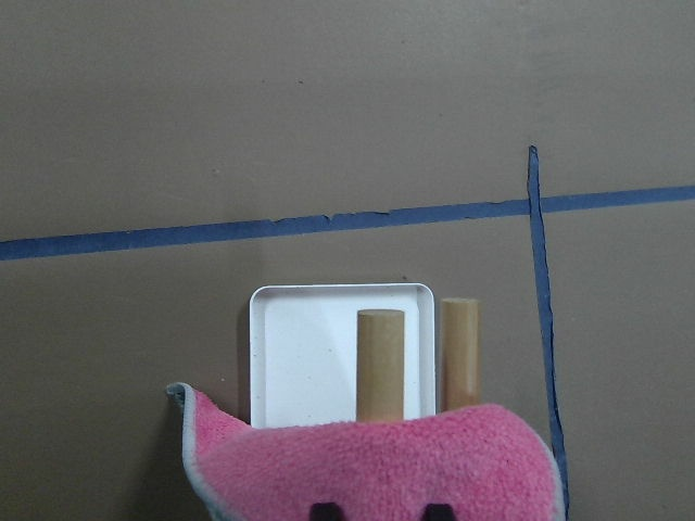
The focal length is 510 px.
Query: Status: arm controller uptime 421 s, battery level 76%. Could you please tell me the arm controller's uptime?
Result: The arm controller's uptime is 421 s.
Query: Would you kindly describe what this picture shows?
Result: A fluffy pink cloth with a pale edge is at the gripper, in front of a shallow white tray and two wooden cylinders on a brown surface marked with blue tape.
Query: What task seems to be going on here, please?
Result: The gripper seems to be handling a pink cloth near a white tray and two wooden cylinders, perhaps to move it or wipe something.
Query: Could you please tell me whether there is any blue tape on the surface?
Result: Yes, there are strips of blue tape on the surface.
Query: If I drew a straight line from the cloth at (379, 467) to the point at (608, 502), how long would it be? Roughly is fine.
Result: About 27 centimeters
